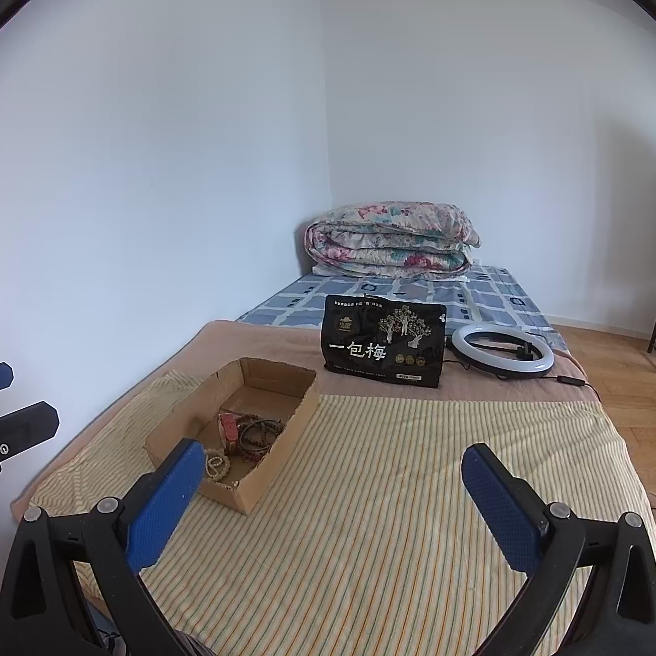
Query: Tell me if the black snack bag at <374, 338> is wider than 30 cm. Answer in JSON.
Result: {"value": false}
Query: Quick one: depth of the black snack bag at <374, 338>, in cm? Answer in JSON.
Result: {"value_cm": 57.7}
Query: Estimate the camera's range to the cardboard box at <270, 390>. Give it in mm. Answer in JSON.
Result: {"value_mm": 557}
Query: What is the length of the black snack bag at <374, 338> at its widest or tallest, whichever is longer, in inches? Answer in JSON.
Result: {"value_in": 9.2}
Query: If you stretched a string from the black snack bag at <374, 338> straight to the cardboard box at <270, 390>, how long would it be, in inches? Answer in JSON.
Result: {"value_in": 8.4}
